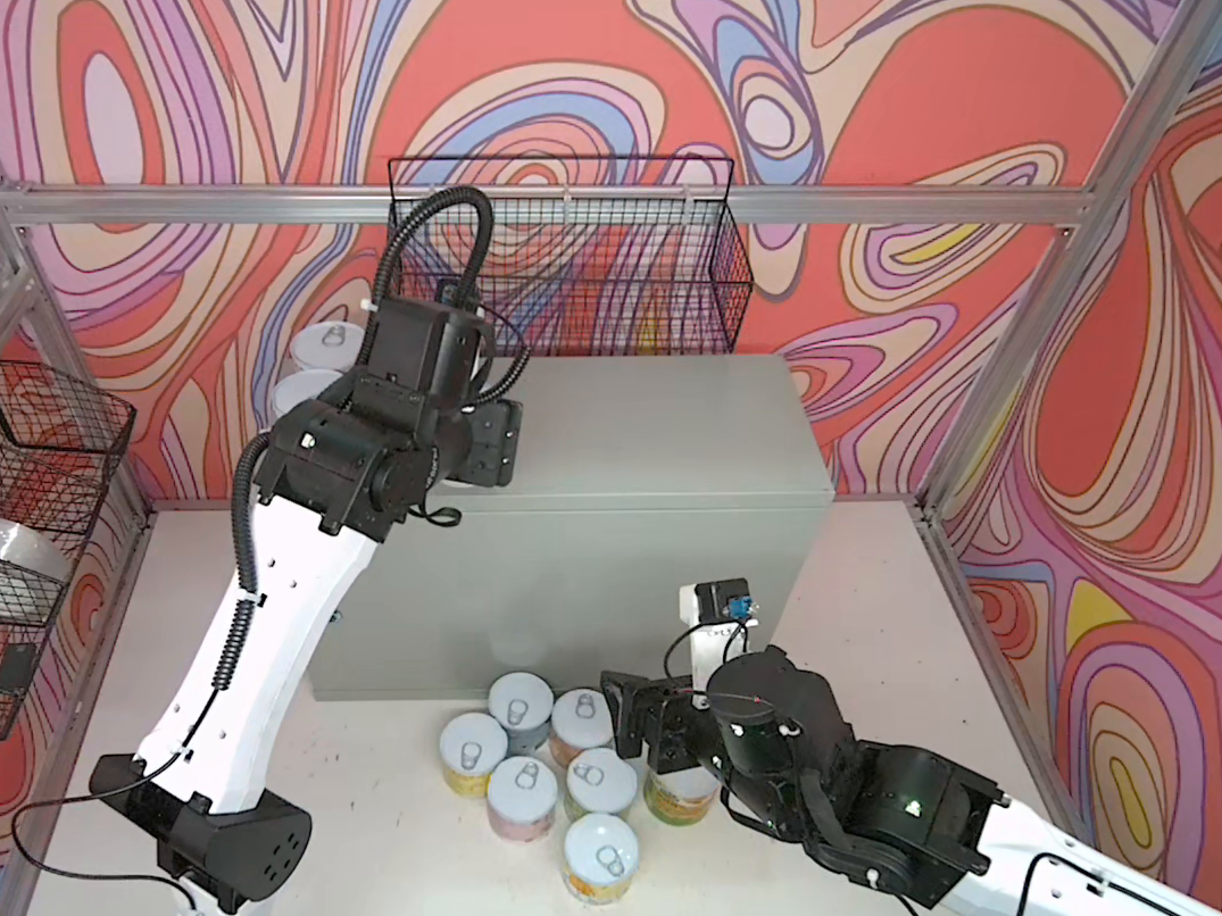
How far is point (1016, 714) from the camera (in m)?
1.072
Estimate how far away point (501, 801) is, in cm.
87.6
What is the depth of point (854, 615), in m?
1.127
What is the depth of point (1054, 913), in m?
0.448
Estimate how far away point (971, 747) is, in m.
0.991
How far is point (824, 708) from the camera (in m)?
0.493
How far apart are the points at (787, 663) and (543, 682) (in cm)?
47.9
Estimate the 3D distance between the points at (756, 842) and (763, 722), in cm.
48.0
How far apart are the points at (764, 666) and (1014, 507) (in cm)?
79.2
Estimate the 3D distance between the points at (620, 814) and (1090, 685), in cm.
57.5
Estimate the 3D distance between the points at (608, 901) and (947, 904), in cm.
43.2
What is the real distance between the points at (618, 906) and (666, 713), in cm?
35.9
